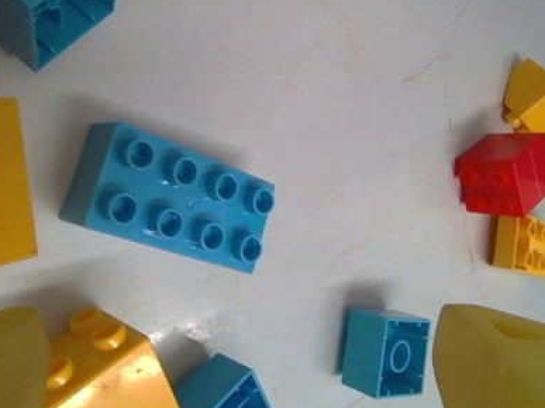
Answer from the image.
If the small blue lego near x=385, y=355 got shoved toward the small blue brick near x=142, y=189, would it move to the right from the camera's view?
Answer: No
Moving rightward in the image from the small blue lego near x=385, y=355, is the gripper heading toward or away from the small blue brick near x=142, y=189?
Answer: Away from
